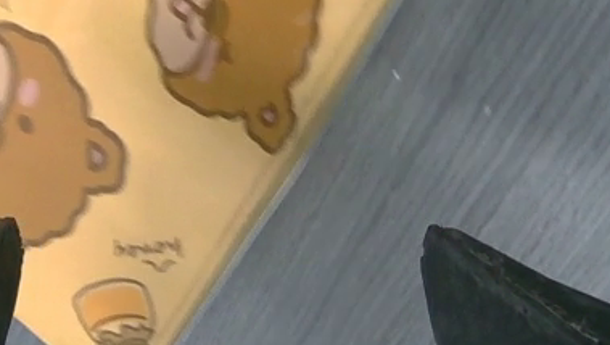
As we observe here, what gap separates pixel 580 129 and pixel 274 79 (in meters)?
0.096

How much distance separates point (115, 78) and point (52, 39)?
0.078 feet

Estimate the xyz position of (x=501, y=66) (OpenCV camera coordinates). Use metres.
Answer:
(0.058, -0.032, 0.216)

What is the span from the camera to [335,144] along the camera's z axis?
9.58 inches

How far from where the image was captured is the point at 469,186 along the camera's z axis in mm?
230

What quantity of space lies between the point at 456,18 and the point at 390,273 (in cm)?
9.1

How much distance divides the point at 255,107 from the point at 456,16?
75 millimetres

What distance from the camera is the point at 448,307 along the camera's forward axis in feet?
0.449

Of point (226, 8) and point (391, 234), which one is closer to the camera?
point (226, 8)

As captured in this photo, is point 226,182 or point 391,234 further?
point 391,234

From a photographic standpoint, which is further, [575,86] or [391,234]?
[391,234]

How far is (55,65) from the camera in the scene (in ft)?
0.653

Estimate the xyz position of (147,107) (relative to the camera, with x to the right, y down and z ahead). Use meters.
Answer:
(-0.045, -0.018, 0.192)

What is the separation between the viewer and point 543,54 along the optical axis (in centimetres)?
21.0

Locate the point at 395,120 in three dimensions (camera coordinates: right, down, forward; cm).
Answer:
(2.9, -1.7, 23.3)

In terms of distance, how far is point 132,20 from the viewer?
18.6 centimetres

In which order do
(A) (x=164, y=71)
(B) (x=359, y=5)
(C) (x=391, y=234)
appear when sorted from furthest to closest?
(C) (x=391, y=234) > (A) (x=164, y=71) > (B) (x=359, y=5)

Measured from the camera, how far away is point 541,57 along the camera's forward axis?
210mm

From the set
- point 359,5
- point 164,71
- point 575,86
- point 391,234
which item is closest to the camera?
point 359,5

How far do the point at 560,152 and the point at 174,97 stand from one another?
11.6 centimetres

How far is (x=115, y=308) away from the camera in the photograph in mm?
216

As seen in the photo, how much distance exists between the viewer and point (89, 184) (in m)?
0.207
